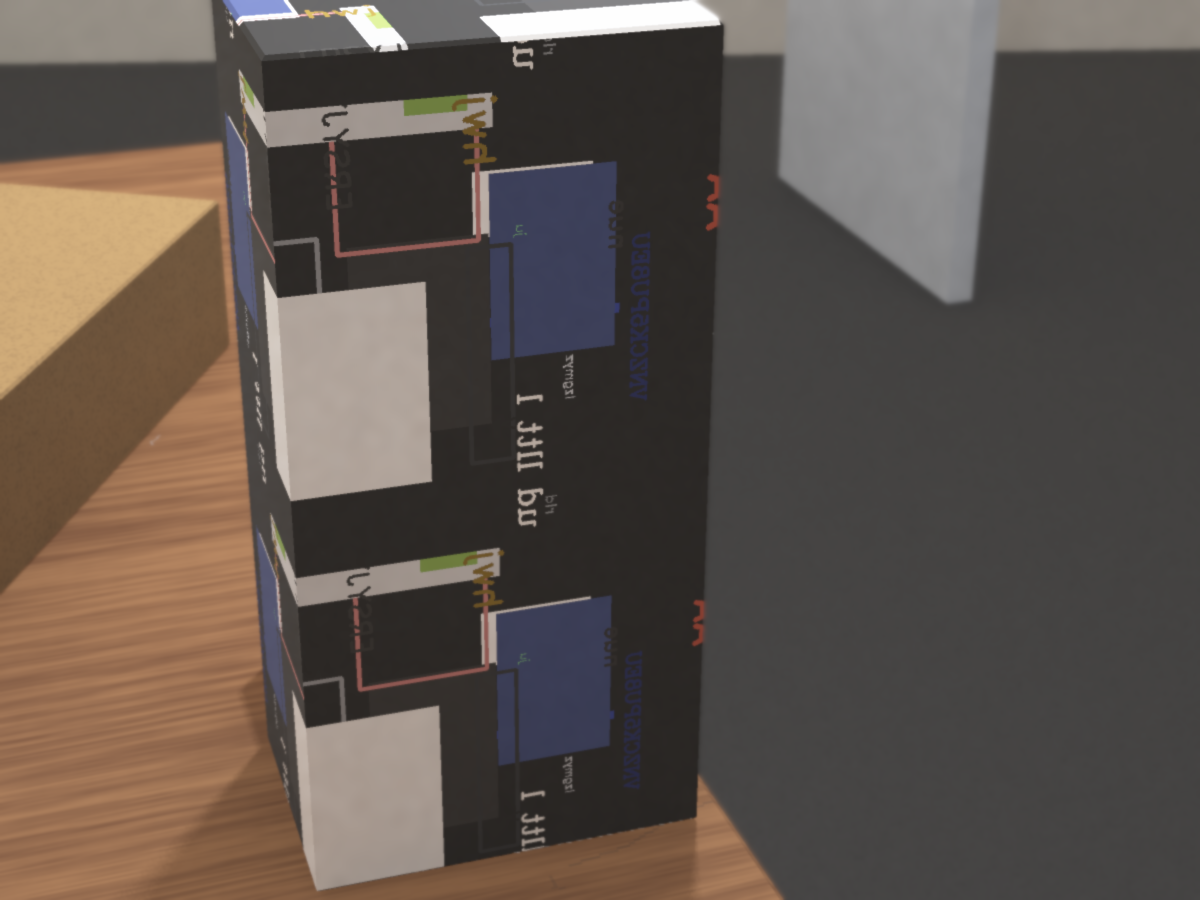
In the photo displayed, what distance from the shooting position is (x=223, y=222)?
0.783m

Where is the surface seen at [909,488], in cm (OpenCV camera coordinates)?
(30.4, 3.8, 203.0)

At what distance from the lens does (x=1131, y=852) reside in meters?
1.515

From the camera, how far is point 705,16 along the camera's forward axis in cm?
37.4

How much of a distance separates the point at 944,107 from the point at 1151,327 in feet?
1.150

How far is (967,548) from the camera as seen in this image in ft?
6.308

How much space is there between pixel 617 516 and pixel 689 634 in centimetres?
3.4

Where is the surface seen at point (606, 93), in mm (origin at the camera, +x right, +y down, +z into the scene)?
(1, -64, 371)

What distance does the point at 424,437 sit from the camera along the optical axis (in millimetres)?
389

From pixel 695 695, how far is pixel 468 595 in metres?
0.059

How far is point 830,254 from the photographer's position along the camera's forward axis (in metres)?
2.599

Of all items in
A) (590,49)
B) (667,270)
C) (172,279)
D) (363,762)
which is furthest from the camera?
(172,279)

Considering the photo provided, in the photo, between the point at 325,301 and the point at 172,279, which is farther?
the point at 172,279

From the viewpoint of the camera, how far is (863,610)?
182.1cm

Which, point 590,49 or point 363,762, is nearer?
point 590,49

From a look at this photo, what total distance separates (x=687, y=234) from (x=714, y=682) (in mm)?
1350

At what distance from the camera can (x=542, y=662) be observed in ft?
1.377

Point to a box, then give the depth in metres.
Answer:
[475, 411], 0.390 metres
